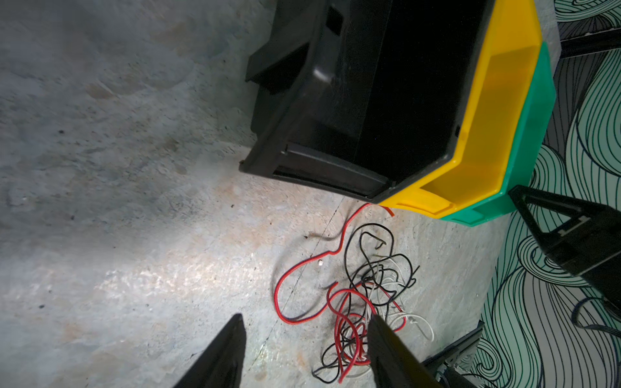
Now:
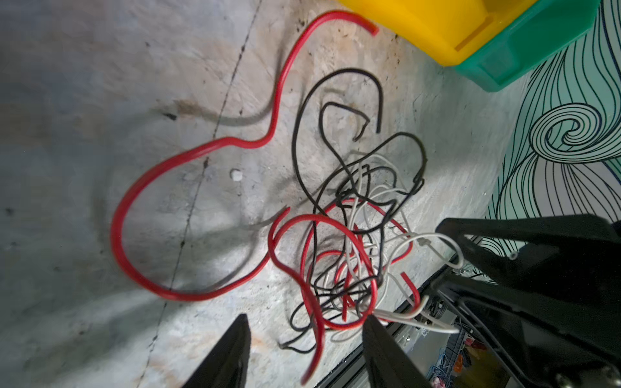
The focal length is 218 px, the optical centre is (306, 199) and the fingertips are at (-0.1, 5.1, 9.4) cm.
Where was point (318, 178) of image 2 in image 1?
[354, 268]
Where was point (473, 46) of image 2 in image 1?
[445, 214]
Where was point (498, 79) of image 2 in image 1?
[470, 222]
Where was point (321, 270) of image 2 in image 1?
[347, 325]
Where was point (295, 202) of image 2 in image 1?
[340, 279]
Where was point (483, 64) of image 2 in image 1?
[455, 218]
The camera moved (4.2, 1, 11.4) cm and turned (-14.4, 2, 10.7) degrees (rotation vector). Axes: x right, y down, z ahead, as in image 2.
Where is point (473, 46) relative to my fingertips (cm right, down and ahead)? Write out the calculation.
Same point in image 1: (445, 214)
Lens distortion: small, but non-square pixels can throw off triangulation
Depth ≈ 13.0 cm
Right of the camera ≈ 10.0 cm
Down from the camera ≈ -8.6 cm
From the fingertips = (right, down, depth) - fingertips = (10.0, -8.6, 13.0) - (-0.1, 5.1, 9.4) = (10.1, -13.7, 3.6) cm
Would the fingertips close on that exact spot? no
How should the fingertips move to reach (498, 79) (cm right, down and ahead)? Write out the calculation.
Same point in image 1: (470, 222)
Lens distortion: small, but non-square pixels can throw off triangulation
Depth ≈ 19.6 cm
Right of the camera ≈ 17.4 cm
Down from the camera ≈ -10.2 cm
From the fingertips = (right, down, depth) - fingertips = (17.4, -10.2, 19.6) - (-0.1, 5.1, 9.4) = (17.5, -15.3, 10.2) cm
Would the fingertips close on that exact spot? no
